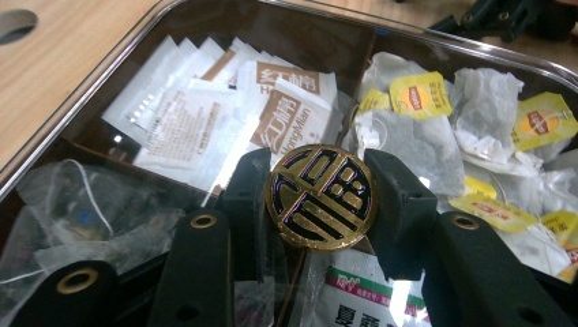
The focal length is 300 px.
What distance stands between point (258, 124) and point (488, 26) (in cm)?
16.8

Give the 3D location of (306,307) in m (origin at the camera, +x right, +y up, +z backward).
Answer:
(0.007, -0.058, -0.119)

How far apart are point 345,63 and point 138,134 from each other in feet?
0.45

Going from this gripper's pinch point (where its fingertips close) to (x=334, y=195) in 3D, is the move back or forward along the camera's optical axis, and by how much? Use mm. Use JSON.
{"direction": "back", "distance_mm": 25}

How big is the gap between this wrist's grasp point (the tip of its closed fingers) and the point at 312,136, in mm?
66

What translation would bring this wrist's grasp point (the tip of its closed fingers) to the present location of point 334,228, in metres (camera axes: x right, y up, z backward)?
(0.003, -0.011, 0.030)

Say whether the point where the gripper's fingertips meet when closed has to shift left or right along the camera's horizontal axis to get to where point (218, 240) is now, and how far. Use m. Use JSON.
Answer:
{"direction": "left", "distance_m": 0.025}

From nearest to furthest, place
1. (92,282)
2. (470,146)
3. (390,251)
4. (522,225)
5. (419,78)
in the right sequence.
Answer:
(92,282) < (390,251) < (522,225) < (470,146) < (419,78)

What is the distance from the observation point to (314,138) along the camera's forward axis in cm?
17.5

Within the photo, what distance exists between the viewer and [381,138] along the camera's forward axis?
134 millimetres

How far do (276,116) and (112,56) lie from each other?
0.308 feet

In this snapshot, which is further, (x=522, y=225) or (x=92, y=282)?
(x=522, y=225)

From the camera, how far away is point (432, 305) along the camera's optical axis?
0.07 m

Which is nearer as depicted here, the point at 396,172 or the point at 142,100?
the point at 396,172

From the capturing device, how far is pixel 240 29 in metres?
0.20

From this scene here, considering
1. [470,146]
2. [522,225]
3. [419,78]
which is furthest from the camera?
[419,78]

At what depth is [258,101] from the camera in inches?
7.07

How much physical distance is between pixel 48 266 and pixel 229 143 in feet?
0.30

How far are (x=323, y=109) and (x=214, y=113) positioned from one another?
0.07 metres

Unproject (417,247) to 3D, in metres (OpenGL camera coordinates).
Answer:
(0.033, -0.021, -0.076)

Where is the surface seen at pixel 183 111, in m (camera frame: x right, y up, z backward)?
(-0.062, 0.031, -0.174)

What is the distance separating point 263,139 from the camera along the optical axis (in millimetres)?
162

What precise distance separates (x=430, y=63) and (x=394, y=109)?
1.46 inches

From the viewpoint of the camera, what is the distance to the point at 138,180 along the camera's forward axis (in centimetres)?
13.9

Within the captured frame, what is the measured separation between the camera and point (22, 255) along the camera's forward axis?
12.1 cm

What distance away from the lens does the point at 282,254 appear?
0.12 m

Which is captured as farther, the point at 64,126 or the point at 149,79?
the point at 149,79
